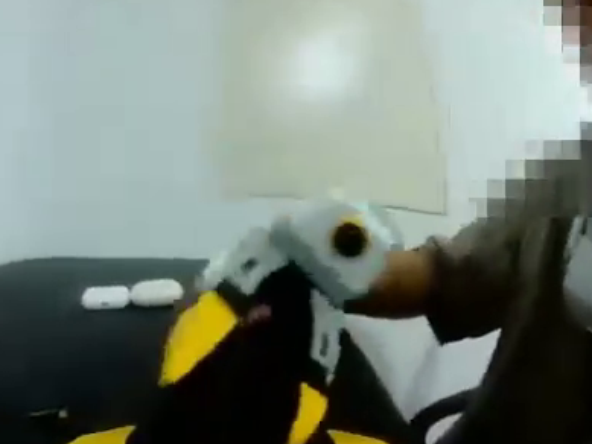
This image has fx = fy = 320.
The estimated depth of the surface at <238, 259> from the camera is 18.1 cm.
The z-distance from the camera to the surface at <37, 85> is 59.2 cm.
For the surface at <151, 348> versus the surface at <367, 166>, closer to the camera is the surface at <151, 348>.
As far as I can tell, the surface at <367, 142> is 73.5 cm from the camera.
The depth at the surface at <411, 393> is 78.4 cm.
A string stretched from the surface at <469, 133> to the surface at <411, 393> would measure 73.1 cm.
The surface at <469, 133> lies at roughly 76.6 cm from the camera.
Measured in 3D, the distance from the surface at <367, 142> to the surface at <151, 348> is 65.4 cm.
